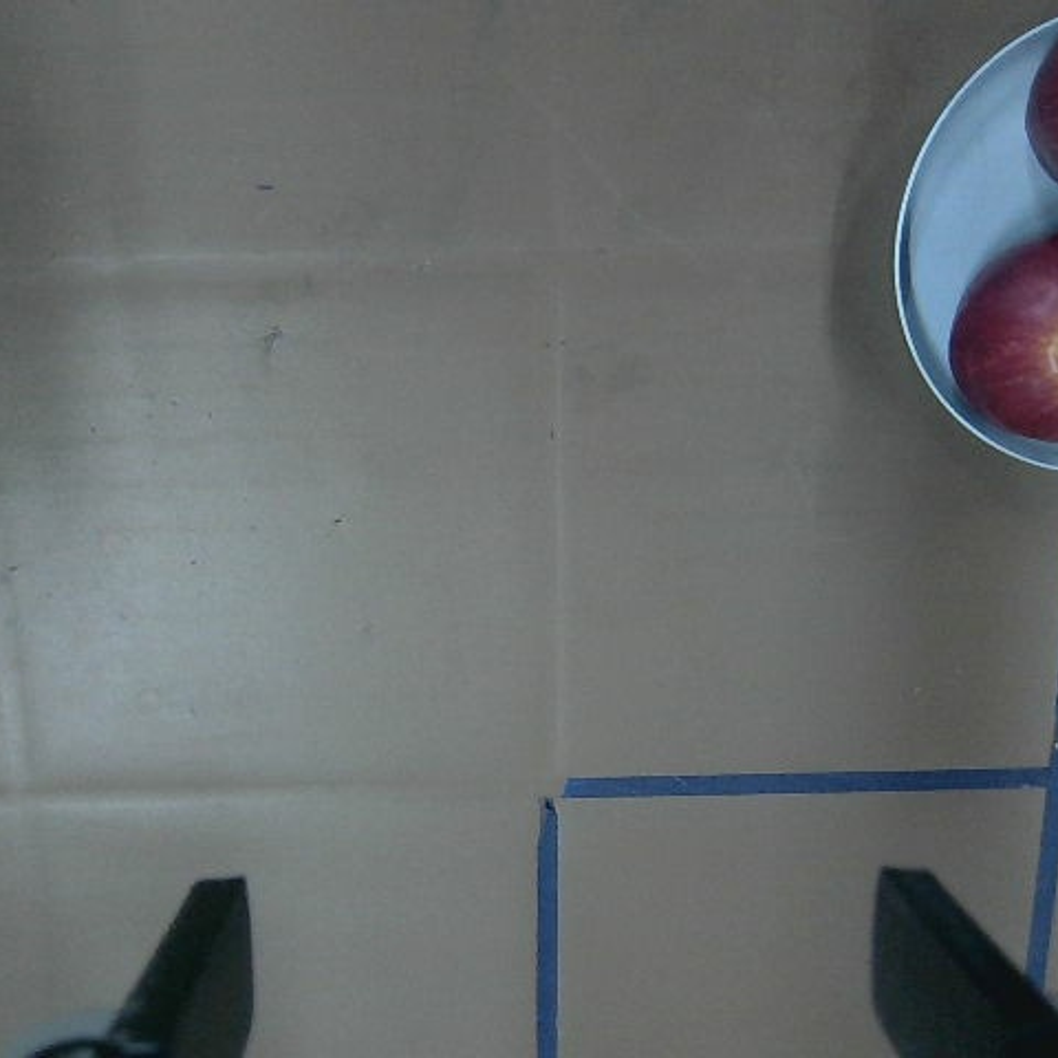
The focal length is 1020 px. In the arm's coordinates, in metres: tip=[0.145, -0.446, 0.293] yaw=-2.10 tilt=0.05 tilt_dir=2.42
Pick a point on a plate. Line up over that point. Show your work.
Plate: at (977, 199)
Spot straight below the gripper: (517, 564)
Error right in the picture ≈ 0.189 m
Error up in the picture ≈ 0.150 m
Picture right, in the arm's axes = (cos(yaw), sin(yaw)) = (cos(-2.10), sin(-2.10)) = (-0.505, -0.863)
Picture up, in the arm's axes = (-sin(yaw), cos(yaw)) = (0.863, -0.505)
Move = error right * picture right + error up * picture up = 0.189 * (-0.505, -0.863) + 0.150 * (0.863, -0.505) = (0.034, -0.239) m
Goal = tip + move = (0.145, -0.446) + (0.034, -0.239) = (0.179, -0.685) m
Length of the move = sqrt(0.034^2 + (-0.239)^2) = 0.241 m
Lined up already (within 0.02 m)? 0.241 >= 0.02, so no
